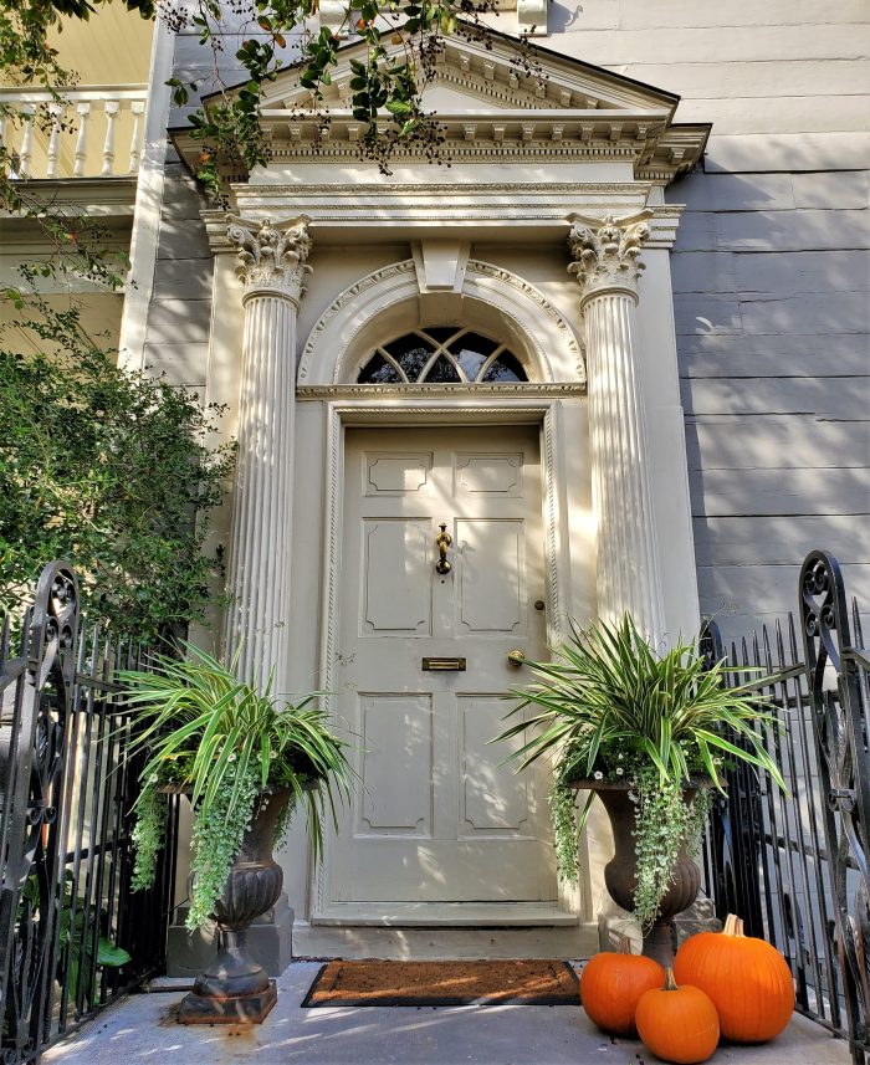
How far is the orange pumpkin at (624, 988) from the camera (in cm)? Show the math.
Opposite edges: (579, 984), (664, 984)
Actual span ≈ 29.7 cm
Apparent span = 664 - 579 = 85 px
Focal length ≈ 820 px
Depth = focal length · actual span / apparent span = 820 · 29.7 / 85 = 286.5 cm
